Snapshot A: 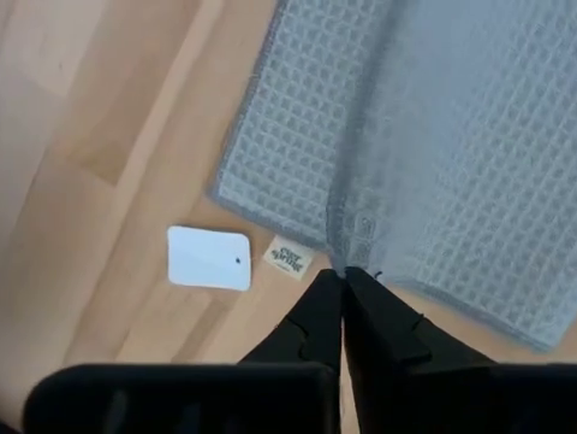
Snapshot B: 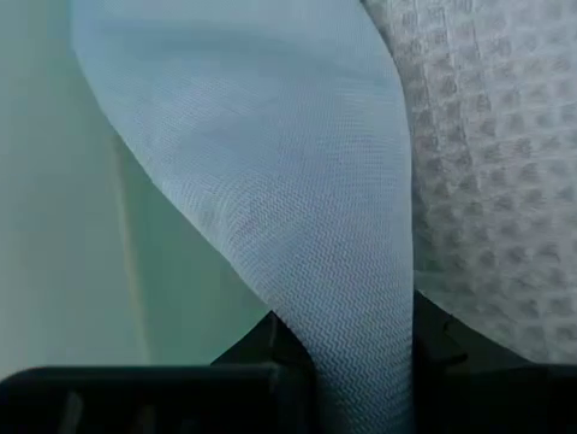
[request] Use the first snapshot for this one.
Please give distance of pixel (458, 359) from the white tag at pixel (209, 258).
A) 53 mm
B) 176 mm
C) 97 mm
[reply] B) 176 mm
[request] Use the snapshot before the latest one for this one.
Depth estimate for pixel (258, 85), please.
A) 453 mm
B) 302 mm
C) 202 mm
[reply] C) 202 mm
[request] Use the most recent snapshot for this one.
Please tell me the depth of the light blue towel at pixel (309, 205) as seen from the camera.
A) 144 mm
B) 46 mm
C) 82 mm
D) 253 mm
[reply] C) 82 mm
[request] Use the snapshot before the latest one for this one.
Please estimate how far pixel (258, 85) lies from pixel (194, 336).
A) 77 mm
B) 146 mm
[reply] B) 146 mm
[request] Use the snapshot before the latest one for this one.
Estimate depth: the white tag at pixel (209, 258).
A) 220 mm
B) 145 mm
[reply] A) 220 mm
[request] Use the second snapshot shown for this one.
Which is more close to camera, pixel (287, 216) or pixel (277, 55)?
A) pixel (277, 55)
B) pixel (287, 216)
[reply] B) pixel (287, 216)
